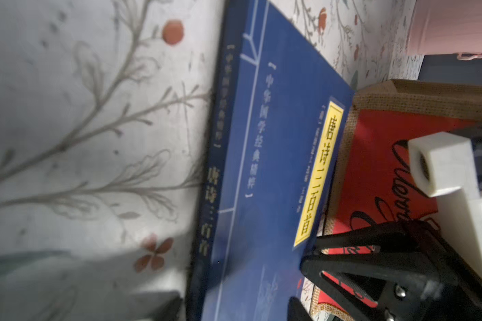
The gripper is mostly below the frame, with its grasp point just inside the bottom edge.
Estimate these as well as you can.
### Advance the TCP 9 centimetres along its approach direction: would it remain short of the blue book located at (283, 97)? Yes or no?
no

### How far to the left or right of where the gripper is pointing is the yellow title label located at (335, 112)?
right by 6.7 centimetres

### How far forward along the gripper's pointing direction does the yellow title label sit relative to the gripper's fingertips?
9.1 centimetres

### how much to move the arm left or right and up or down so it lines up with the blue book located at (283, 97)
right by 2.1 centimetres; up by 7.3 centimetres

